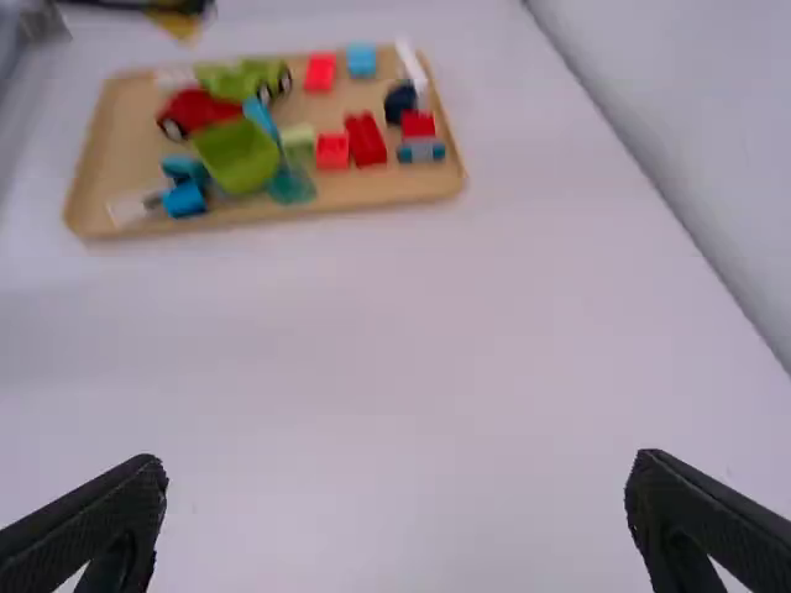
Query: Determine whether the red block at <366, 141> is narrower than 0.7 in. Yes or no?
Result: no
Query: closer to camera: the red block at <366, 141> or the blue block at <361, 58>?
Result: I'd say the red block.
Query: Estimate how far from the lens the red car at <199, 114> is.
Result: Close to 20 in.
Query: Distance of the green block at <239, 156> from the lens?
Result: Its depth is about 18 in.
